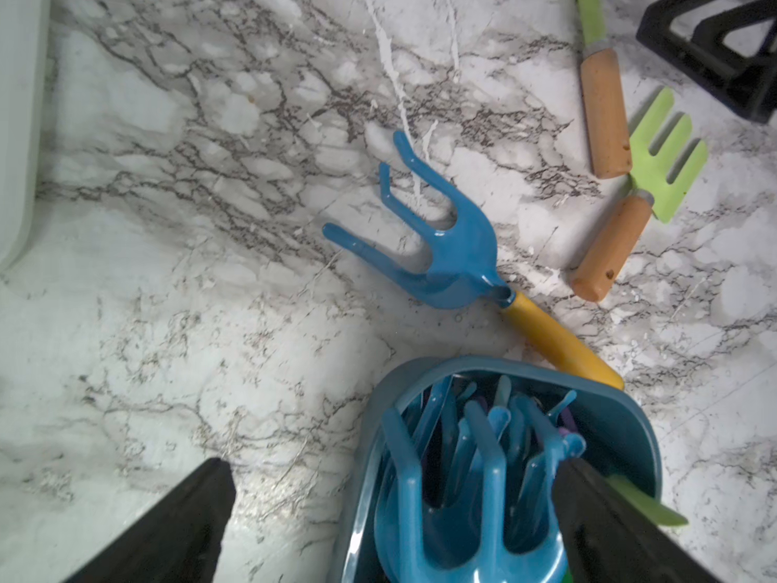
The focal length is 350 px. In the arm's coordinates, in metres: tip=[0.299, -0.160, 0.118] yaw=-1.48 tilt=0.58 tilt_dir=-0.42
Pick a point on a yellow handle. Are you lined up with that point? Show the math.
Yellow handle: pixel (562, 342)
Going straight down, the gripper lands at: (328, 377)
Gap right in the picture ≈ 0.142 m
Gap up in the picture ≈ 0.016 m
Picture right, in the arm's axes = (cos(yaw), sin(yaw)) = (cos(-1.48), sin(-1.48)) = (0.091, -0.996)
Picture up, in the arm's axes = (-sin(yaw), cos(yaw)) = (0.996, 0.091)
Move = gap right × picture right + gap up × picture up = 0.142 × (0.091, -0.996) + 0.016 × (0.996, 0.091) = (0.029, -0.140) m
Goal = tip + move = (0.299, -0.160) + (0.029, -0.140) = (0.328, -0.300) m
Distance to move = √(0.029² + (-0.140)²) = 0.143 m
Lined up (within 0.02 m)? 0.143 ≥ 0.02, so no
